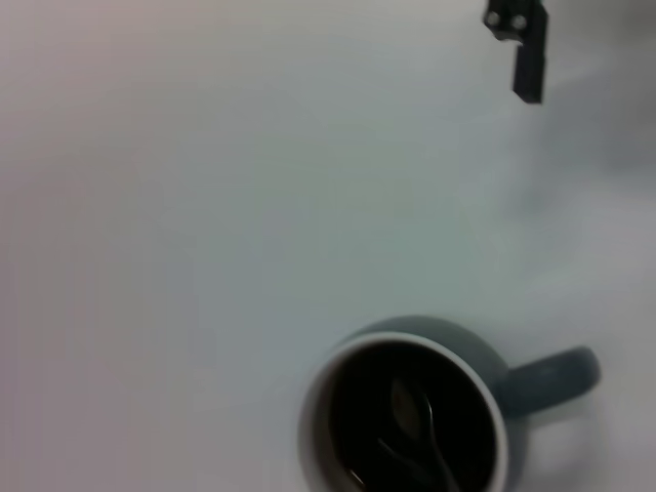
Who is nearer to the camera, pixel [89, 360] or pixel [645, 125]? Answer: pixel [645, 125]
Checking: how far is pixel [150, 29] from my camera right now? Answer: 38.4 cm
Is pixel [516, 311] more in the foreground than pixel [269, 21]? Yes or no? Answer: yes
